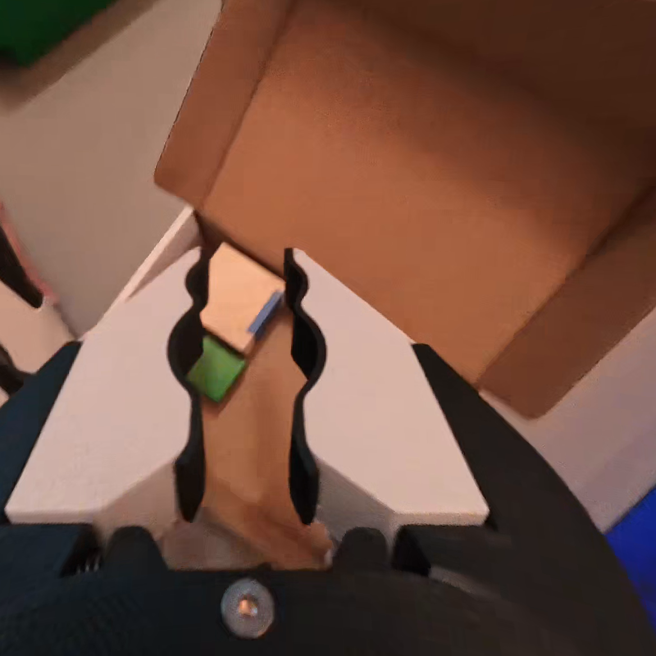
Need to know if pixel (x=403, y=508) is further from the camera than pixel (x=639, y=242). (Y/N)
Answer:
N
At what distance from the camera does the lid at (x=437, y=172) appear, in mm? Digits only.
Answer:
192
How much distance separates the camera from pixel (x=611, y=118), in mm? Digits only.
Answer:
170
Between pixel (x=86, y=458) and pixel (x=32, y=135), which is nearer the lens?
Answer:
pixel (x=86, y=458)
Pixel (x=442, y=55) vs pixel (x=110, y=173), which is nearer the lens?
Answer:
pixel (x=442, y=55)
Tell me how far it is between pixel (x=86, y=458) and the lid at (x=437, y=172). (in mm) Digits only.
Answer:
172
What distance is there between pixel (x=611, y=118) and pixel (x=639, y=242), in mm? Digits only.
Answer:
43
